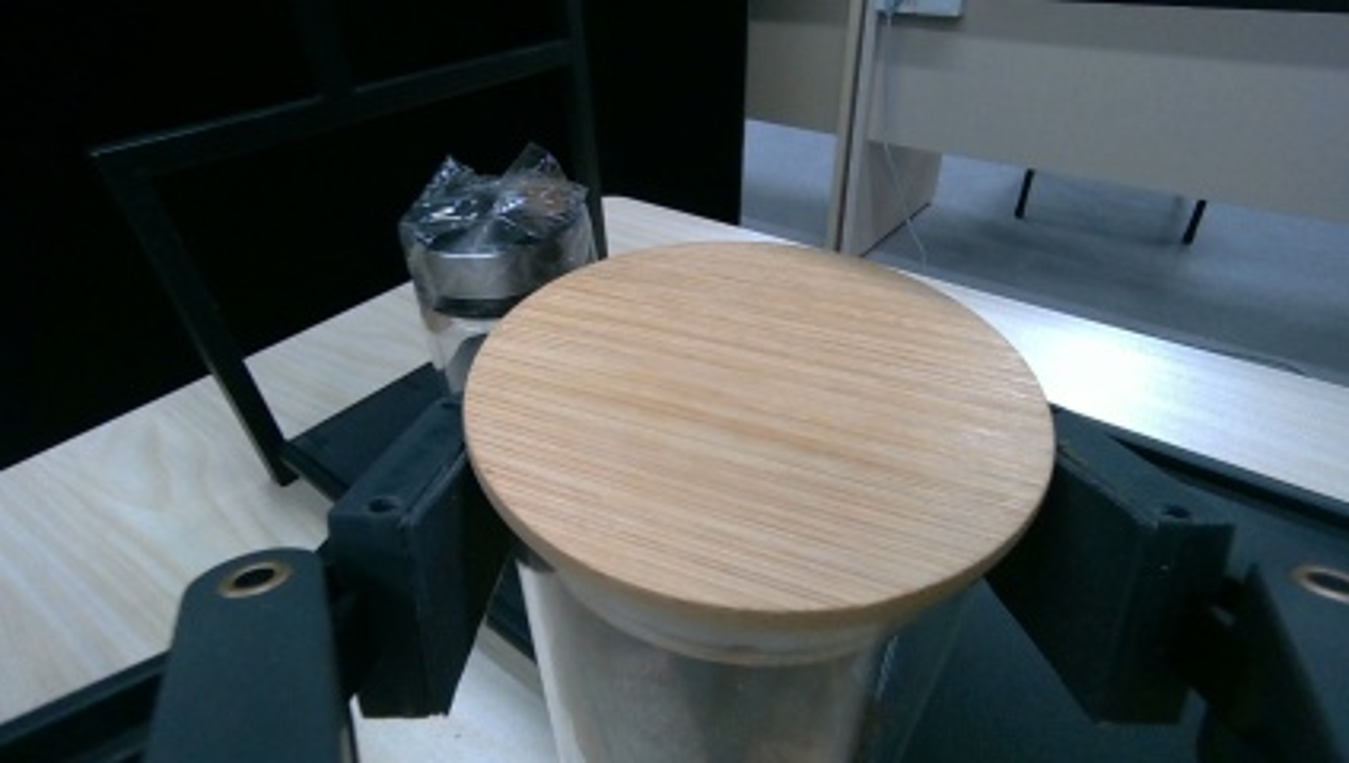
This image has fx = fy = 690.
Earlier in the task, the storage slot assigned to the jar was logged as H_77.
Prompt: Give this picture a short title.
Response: Gripper Around a Wooden-Lidded Jar

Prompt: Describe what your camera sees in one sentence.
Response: A dark two-fingered gripper is around a clear jar with a round wooden lid, with a plastic-wrapped clear container and a black frame behind it on a light wood-grain table.

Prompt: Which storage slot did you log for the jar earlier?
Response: The jar was assigned to storage slot H_77.

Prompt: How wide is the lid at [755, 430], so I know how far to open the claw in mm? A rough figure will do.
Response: 52 millimeters

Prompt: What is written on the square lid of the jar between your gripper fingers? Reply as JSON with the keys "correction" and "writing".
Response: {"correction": "the lid is round, not square", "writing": null}

